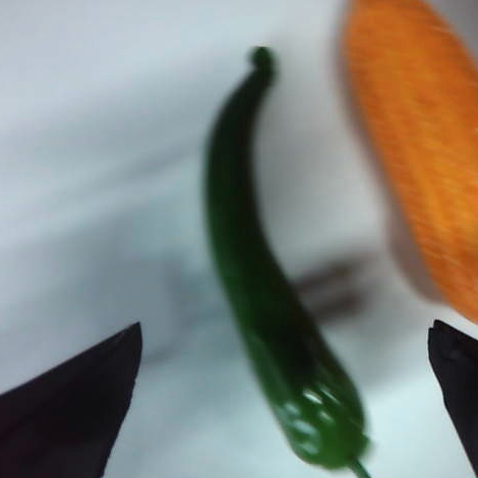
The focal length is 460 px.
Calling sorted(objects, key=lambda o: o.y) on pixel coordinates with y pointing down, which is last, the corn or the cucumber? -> The cucumber.
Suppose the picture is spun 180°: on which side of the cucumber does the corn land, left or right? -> Left.
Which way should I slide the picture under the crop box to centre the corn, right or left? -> Left.
